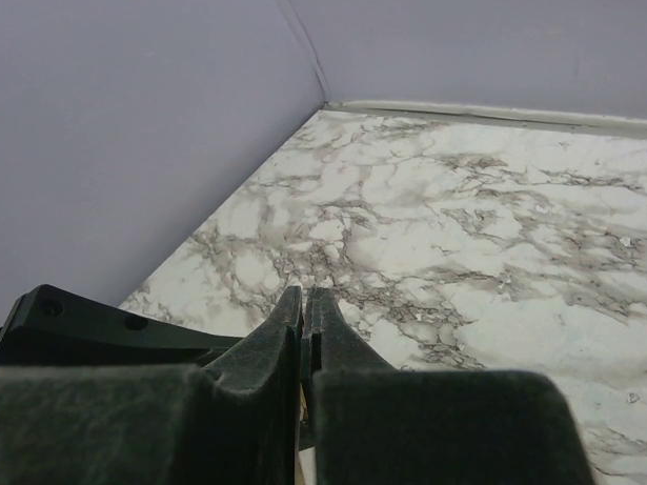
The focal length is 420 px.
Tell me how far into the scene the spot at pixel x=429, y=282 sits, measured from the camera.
Roughly 44.7 centimeters.
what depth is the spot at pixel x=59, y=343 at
Roughly 16.5 centimeters.
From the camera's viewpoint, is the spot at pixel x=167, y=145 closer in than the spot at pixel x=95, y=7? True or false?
False.
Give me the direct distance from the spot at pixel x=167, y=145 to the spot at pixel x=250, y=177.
Roughly 15.5 centimeters.
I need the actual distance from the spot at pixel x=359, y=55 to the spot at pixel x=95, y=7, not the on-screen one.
Roughly 40.7 centimeters.
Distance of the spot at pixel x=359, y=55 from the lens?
Roughly 72.0 centimeters.
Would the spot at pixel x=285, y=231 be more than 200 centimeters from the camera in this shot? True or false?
False.
